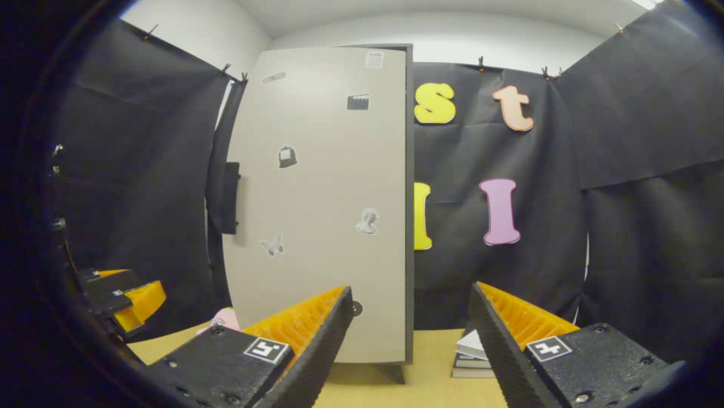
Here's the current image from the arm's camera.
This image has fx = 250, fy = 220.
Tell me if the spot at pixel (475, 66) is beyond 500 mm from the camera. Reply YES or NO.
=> YES
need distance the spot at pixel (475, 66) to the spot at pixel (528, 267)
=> 116.4 cm
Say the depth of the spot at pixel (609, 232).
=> 55.2 cm
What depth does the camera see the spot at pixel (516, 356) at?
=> 6.2 cm
